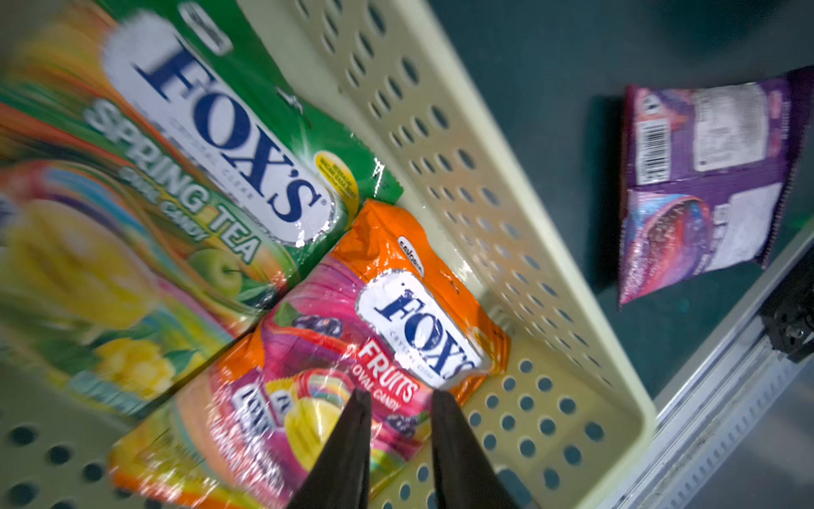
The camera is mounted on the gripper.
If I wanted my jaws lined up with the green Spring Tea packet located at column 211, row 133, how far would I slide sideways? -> 0.076 metres to the left
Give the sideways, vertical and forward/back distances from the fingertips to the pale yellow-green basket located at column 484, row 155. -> 0.023 metres to the right / 0.073 metres up / 0.019 metres forward
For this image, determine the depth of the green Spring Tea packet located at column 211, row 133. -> approximately 0.114 metres
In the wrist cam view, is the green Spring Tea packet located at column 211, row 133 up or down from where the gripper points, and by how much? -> 0.074 metres up
